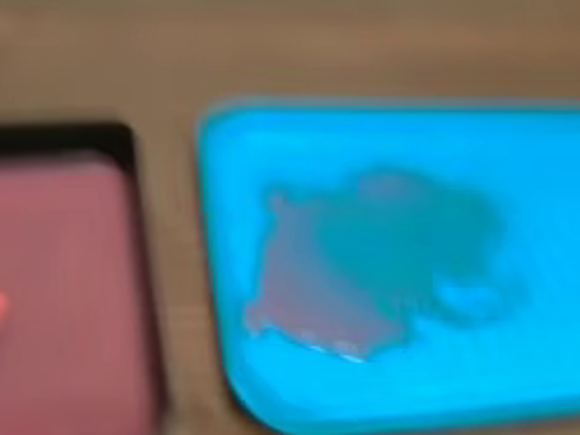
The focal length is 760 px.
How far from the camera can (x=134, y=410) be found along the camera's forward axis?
0.447 meters

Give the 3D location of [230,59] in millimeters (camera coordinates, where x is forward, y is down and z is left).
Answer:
(711, -147, 54)

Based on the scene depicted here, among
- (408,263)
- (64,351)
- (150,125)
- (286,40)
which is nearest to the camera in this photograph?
(64,351)

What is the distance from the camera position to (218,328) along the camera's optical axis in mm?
497

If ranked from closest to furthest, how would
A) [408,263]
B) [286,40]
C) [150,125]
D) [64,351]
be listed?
[64,351], [408,263], [150,125], [286,40]

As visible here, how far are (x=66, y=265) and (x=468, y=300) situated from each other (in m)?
0.275

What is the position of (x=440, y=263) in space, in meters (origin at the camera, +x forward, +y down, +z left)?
(0.557, 0.034, -0.113)

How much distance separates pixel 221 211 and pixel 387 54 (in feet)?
0.948

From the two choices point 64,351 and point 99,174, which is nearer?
point 64,351

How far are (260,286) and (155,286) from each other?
0.075 metres

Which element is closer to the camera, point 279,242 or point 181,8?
point 279,242

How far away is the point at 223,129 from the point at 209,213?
0.102 meters

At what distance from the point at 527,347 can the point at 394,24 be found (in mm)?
416

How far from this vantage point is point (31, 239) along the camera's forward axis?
527 mm

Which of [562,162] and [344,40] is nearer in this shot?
[562,162]

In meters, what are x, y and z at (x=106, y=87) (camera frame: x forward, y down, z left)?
(0.659, -0.111, 0.154)

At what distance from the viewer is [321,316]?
512 millimetres

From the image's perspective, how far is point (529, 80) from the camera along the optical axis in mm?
760

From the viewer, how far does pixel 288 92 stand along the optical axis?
68.8 centimetres

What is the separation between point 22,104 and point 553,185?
0.446 metres

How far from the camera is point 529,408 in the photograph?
1.562ft

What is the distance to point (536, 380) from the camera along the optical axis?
19.44 inches

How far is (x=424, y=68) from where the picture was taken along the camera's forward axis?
74.7 centimetres
